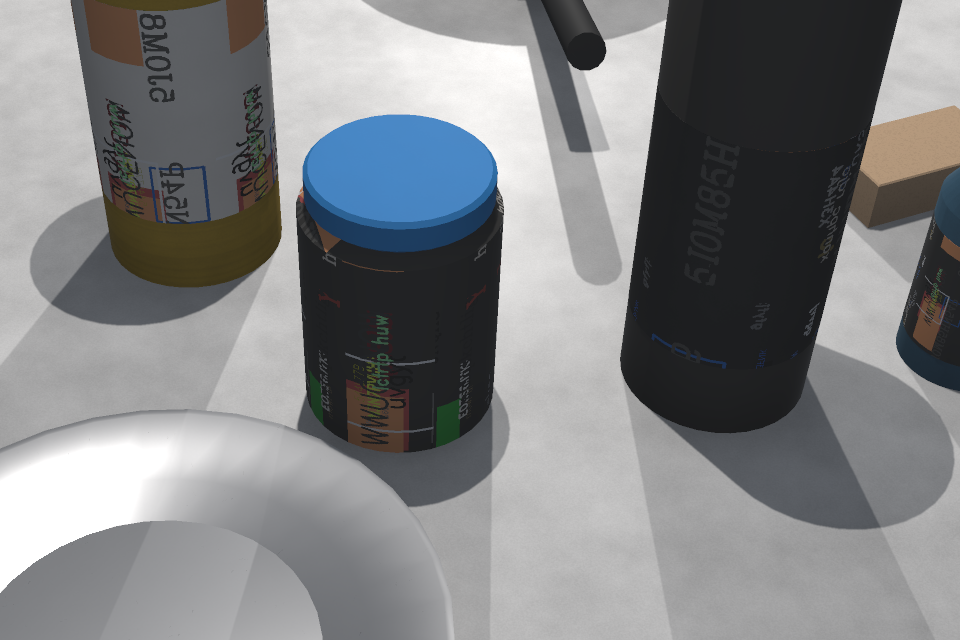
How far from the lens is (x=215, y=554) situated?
0.594m

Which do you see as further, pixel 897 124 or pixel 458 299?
pixel 897 124

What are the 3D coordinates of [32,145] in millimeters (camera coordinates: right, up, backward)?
(-250, 98, -812)

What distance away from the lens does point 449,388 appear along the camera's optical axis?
2.036 ft

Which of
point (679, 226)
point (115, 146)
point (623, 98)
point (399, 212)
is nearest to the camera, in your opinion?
point (399, 212)

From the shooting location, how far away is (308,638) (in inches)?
22.21

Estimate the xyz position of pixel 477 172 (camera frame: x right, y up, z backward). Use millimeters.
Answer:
(-1, 60, -587)

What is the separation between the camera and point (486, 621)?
57.8 cm

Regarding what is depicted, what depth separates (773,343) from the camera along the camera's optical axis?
2.064ft

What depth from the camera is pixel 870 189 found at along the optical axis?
2.530 ft

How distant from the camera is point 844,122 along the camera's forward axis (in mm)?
559

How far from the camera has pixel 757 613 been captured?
58.6cm

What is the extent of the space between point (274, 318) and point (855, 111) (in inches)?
11.76

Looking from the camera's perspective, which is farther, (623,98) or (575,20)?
(623,98)

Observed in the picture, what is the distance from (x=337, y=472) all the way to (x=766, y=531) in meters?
0.184

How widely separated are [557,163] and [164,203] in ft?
0.768

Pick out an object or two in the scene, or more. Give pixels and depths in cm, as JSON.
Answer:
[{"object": "jar", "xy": [399, 281], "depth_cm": 57.3}]

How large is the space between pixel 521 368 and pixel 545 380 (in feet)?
0.045
